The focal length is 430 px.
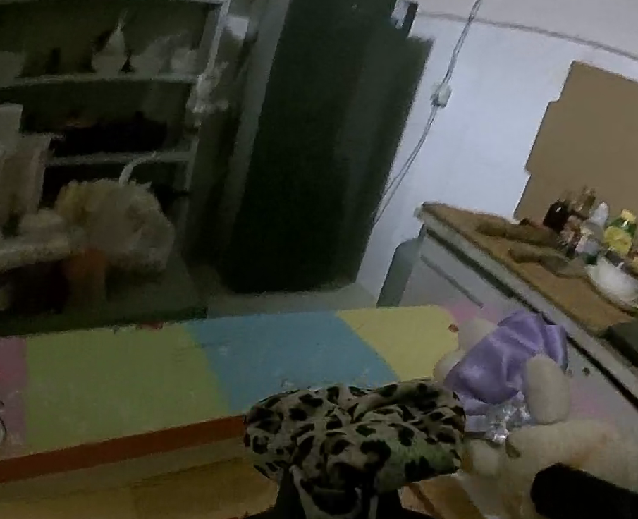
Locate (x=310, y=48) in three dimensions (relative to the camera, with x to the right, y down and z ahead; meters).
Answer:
(-0.042, -0.852, 1.580)

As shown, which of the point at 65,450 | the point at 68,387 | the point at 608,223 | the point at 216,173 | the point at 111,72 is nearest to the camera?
the point at 65,450

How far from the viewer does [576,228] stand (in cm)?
121.5

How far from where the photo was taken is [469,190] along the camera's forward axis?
1704mm

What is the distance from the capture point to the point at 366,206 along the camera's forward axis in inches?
83.78

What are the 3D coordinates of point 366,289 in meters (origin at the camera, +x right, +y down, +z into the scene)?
(0.252, 0.157, 2.278)

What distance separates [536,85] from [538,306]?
1.032 metres

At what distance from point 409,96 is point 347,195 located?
0.576 metres

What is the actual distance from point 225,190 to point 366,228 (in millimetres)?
735

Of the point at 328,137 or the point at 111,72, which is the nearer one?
the point at 111,72

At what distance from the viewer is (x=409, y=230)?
2.006 m

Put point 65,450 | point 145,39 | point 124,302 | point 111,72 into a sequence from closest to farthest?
point 65,450 → point 124,302 → point 111,72 → point 145,39

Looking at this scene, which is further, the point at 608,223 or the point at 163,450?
the point at 608,223

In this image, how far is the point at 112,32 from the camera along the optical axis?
1392 millimetres

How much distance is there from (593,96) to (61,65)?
1.947 m

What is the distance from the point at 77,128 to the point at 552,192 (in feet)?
5.814

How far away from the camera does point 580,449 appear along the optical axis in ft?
0.385

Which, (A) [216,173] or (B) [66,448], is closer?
(B) [66,448]

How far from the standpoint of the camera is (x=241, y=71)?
185.4cm

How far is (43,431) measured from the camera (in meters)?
0.195

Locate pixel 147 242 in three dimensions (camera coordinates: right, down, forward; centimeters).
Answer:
(-37.5, -5.0, 90.6)

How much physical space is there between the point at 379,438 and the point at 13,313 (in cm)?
86.2

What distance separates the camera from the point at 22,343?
10.06 inches
